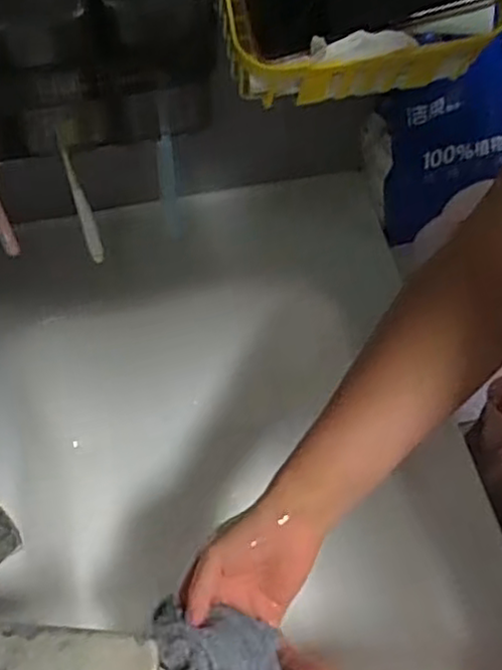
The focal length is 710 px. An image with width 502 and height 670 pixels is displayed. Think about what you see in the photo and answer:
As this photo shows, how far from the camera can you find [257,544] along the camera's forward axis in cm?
49.1

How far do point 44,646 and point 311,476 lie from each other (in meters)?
0.205

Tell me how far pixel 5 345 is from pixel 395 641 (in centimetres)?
43.1

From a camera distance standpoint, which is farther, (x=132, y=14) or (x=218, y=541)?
(x=218, y=541)

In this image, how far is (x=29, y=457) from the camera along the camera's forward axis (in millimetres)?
671

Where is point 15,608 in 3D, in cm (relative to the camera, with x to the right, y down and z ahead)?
(-18.7, 21.7, 55.0)

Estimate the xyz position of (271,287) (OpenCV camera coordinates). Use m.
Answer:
(0.019, -0.047, 0.712)

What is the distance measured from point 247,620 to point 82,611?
226 millimetres

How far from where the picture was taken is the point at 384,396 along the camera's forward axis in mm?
484

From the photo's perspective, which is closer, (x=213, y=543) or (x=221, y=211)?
(x=213, y=543)

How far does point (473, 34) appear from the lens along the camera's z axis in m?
0.507

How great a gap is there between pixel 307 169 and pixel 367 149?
7.4 cm

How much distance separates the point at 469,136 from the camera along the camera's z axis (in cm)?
65.7

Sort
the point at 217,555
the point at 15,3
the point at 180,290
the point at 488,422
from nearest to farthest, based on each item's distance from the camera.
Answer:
the point at 15,3, the point at 217,555, the point at 488,422, the point at 180,290

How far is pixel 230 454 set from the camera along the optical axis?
720mm

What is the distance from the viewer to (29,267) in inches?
26.77

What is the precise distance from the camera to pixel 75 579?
0.666 m

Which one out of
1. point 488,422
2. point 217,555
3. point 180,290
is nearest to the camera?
point 217,555

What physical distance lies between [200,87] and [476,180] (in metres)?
0.327

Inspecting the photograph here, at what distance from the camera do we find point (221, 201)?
73.4 cm

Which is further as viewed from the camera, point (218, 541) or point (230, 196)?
point (230, 196)

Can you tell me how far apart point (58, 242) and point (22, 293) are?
62 millimetres

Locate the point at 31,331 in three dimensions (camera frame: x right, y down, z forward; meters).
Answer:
(-0.212, -0.003, 0.668)
